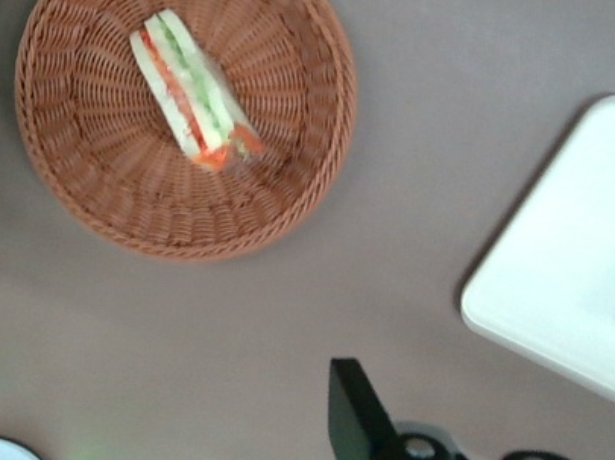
Question: Which word should go in the gap of 'in real life, the basket at pixel (x=90, y=166) is ___ than the sandwich', smaller or bigger?
a: smaller
b: bigger
Answer: b

Question: To centre the sandwich in the photo, should the sandwich be slid right or left, as seen from the camera?
a: left
b: right
Answer: b

Question: For the quickest grab of the sandwich, should the gripper parked at the right or left edge of the picture be used?
a: right
b: left
Answer: b

